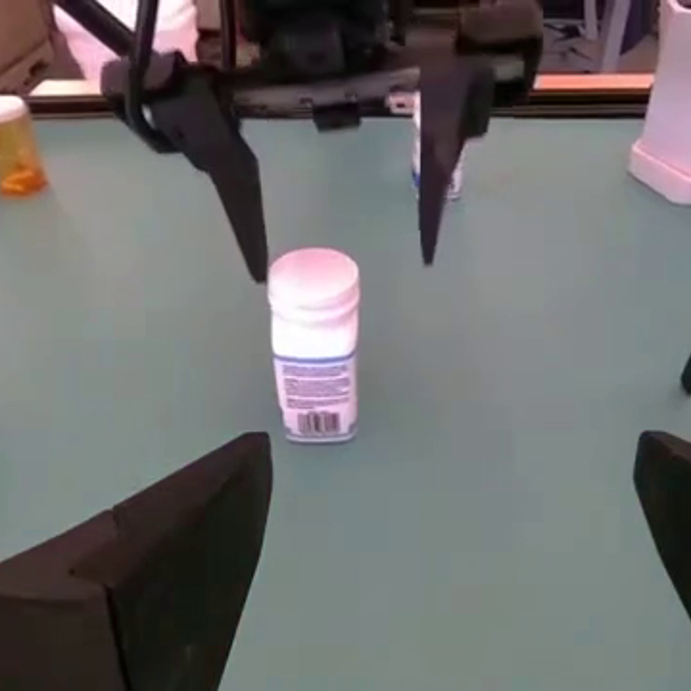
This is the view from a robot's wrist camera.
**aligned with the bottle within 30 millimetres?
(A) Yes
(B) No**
(B) No

